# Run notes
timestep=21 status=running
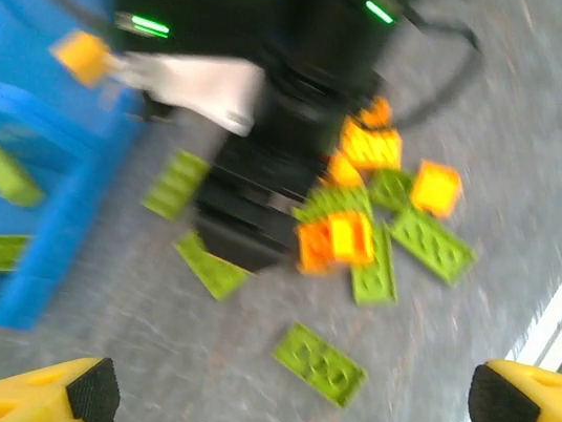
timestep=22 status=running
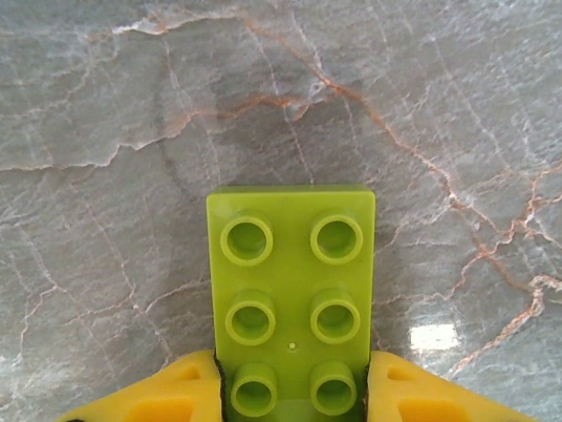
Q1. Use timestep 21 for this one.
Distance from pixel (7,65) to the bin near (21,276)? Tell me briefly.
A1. 11.2 in

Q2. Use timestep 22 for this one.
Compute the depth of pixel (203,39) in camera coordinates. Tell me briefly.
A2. Estimated at 3.2 in.

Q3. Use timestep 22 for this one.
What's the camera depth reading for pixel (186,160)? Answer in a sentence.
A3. The camera is 3.3 in from pixel (186,160).

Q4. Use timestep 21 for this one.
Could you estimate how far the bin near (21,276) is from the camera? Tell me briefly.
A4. Depth: 12.3 in.

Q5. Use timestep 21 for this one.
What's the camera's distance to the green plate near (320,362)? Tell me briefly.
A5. About 11.7 in from the camera.

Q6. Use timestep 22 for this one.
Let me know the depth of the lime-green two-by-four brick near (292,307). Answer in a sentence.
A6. That's 3.1 in.

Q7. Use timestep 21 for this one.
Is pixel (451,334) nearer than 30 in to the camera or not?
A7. yes

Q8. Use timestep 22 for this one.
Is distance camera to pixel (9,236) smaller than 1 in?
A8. no

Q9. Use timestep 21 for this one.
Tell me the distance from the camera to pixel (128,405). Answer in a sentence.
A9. Pixel (128,405) sits about 12.7 in away.

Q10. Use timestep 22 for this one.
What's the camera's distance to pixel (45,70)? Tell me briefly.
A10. Close to 3.2 in.

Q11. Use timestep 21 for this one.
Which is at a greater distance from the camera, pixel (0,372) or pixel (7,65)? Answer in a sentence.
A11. Pixel (7,65), it's more distant.

